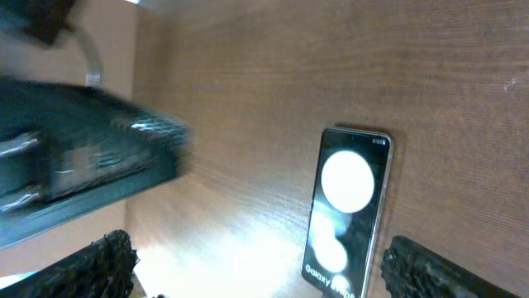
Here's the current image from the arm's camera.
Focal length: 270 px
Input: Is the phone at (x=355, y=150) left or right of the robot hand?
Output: right
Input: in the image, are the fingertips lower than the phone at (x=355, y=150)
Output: yes
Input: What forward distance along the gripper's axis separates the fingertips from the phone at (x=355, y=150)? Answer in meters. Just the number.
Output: 0.150
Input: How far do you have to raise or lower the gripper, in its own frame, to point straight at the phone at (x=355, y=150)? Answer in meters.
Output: 0.032 down
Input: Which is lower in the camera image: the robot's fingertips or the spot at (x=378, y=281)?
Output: the spot at (x=378, y=281)
